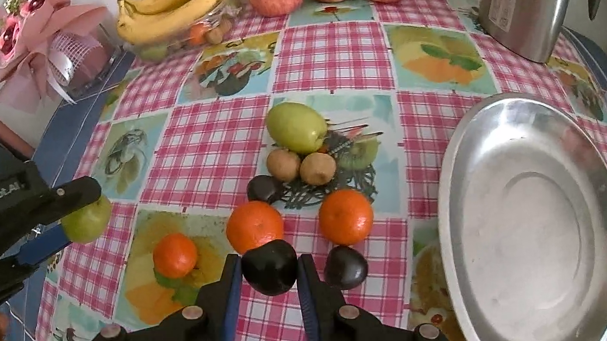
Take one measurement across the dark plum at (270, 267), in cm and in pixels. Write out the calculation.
Actual span: about 2.5 cm
Opposite edges: (261, 245), (282, 294)
Apparent span = sqrt((282 - 261)^2 + (294 - 245)^2) = 53 px
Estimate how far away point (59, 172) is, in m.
0.35
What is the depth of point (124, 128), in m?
0.32
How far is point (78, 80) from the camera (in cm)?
41.5
